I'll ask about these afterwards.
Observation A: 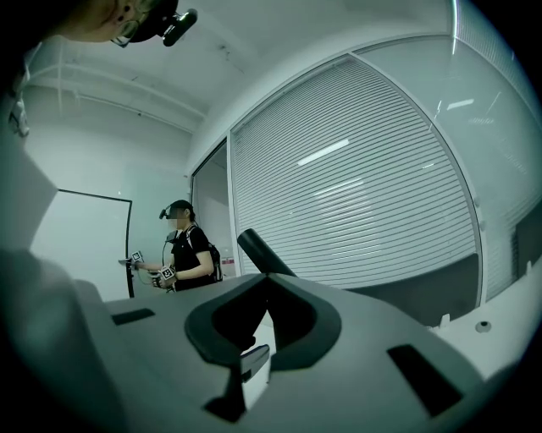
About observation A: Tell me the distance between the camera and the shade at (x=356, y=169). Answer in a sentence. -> That's 0.471 meters.
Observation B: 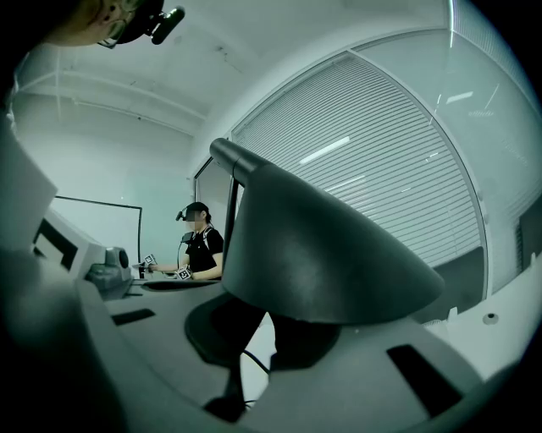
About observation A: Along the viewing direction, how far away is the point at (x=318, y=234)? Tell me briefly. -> Roughly 0.547 meters.
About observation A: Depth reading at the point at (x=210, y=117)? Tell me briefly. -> 1.481 meters or so.
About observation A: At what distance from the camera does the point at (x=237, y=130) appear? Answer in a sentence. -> That's 1.047 meters.
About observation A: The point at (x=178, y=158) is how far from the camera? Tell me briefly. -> 1.641 meters.
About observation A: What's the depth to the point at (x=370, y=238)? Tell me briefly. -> 0.417 meters or so.
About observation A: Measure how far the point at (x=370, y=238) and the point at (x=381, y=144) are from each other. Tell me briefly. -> Close to 0.404 meters.
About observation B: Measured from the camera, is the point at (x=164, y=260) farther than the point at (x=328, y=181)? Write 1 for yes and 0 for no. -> 1
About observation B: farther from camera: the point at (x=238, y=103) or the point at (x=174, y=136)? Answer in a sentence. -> The more distant is the point at (x=174, y=136).
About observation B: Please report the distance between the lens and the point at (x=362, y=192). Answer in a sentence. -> The depth is 0.458 meters.
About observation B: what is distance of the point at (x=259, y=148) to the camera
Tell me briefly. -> About 0.850 meters from the camera.
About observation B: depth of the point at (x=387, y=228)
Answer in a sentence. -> The point at (x=387, y=228) sits about 0.387 meters away.
